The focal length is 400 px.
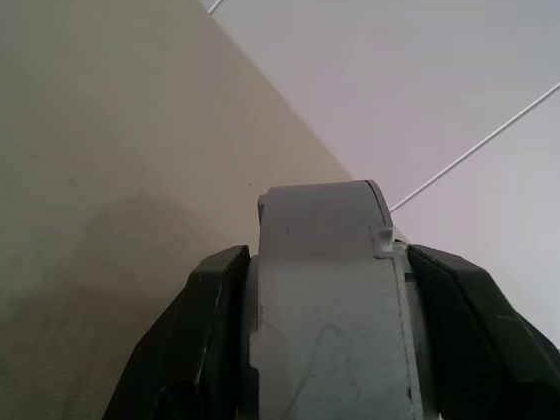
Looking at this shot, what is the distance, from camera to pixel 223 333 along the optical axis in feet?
0.229

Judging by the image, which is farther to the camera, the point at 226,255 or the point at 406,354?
the point at 226,255

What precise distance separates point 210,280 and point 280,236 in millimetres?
18

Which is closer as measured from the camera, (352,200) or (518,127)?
(352,200)

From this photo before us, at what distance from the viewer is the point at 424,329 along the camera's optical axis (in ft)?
0.253

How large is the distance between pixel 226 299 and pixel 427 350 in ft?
0.134

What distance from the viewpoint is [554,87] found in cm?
52.7

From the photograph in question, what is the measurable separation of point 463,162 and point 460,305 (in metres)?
0.574

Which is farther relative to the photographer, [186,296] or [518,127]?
[518,127]

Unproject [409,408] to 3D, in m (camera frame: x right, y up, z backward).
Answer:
(0.021, -0.033, -0.062)

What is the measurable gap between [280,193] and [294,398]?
0.173ft

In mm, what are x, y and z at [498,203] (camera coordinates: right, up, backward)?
(339, 11, -592)

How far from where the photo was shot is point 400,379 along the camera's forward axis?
0.209ft

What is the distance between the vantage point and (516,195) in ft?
1.914

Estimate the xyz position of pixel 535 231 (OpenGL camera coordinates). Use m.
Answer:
(0.405, -0.035, -0.600)

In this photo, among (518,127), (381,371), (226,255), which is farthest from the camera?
(518,127)

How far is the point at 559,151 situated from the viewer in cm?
55.2

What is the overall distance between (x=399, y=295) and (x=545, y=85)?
1.973ft

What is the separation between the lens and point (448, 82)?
0.546 meters

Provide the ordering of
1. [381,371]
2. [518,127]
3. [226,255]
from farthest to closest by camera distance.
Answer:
[518,127] > [226,255] > [381,371]

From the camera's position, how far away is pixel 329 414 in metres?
0.062

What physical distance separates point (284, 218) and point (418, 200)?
1.844 ft

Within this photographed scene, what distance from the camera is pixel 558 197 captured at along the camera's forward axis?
1.886 feet
